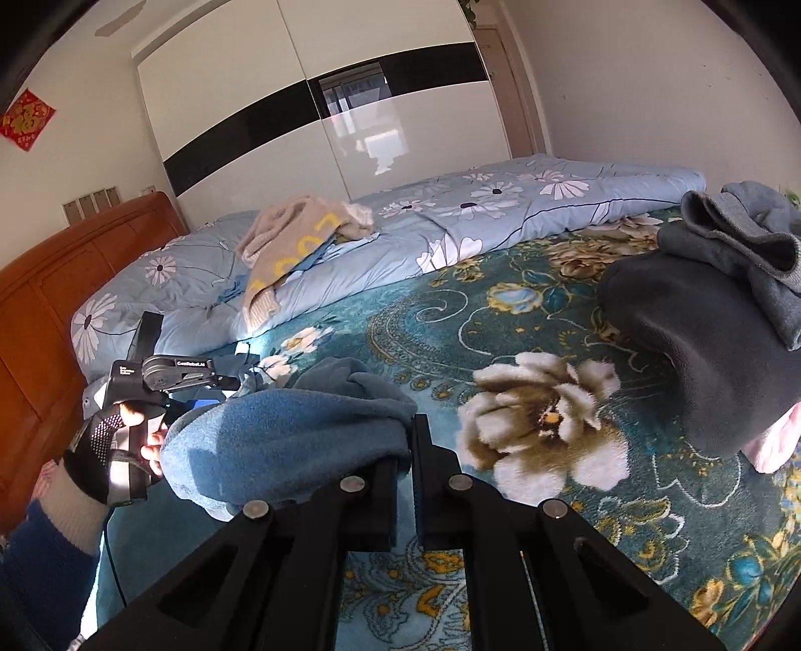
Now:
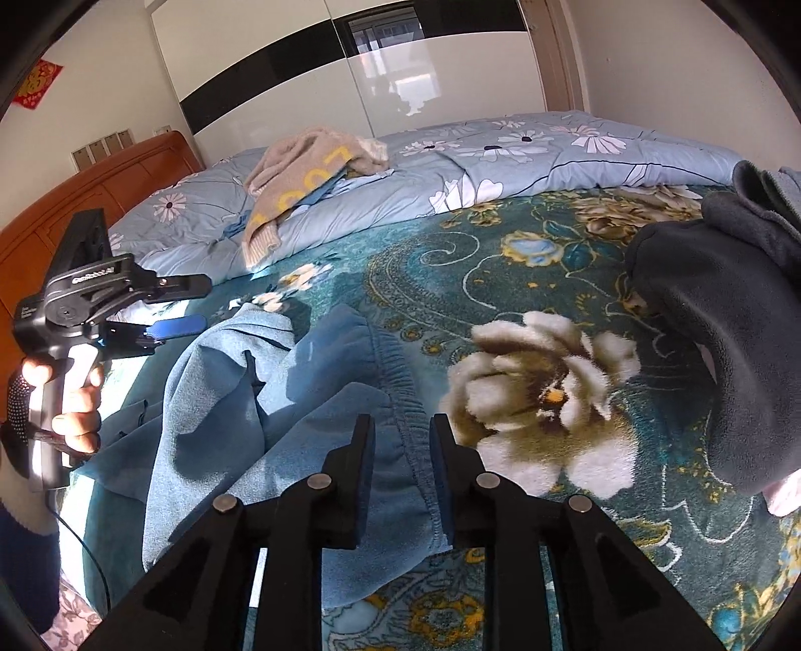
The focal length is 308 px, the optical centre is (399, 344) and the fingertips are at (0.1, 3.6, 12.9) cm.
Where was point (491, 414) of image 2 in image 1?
[501, 440]
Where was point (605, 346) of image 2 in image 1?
[588, 372]
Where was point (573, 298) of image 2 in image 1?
[556, 336]
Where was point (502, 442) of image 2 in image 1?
[514, 461]
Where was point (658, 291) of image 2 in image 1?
[626, 318]
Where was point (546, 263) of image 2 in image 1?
[529, 309]
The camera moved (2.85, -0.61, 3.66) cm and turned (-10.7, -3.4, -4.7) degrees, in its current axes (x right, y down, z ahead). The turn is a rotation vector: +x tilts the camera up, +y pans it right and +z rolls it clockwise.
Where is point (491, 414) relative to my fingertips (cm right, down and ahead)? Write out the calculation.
Match in image 1: (501, 440)
Lens distortion: too large to triangulate
Depth ≈ 19.8 cm
Right of the camera ≈ 6.3 cm
Down from the camera ≈ 4.7 cm
Offset = (right, down, depth) - fingertips = (6.3, 4.7, 19.8) - (0.1, 3.6, 12.9) = (6.2, 1.1, 6.9) cm
Is that point where the fingertips would close? no
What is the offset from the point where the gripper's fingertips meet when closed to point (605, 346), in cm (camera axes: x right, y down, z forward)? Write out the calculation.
Match in image 1: (588, 372)
Lens distortion: too large to triangulate
Depth ≈ 20.3 cm
Right of the camera ≈ 16.2 cm
Down from the camera ≈ 0.2 cm
Offset = (right, down, depth) - fingertips = (16.2, 0.2, 20.3) - (0.1, 3.6, 12.9) = (16.1, -3.4, 7.4) cm
Is that point where the fingertips would close? no
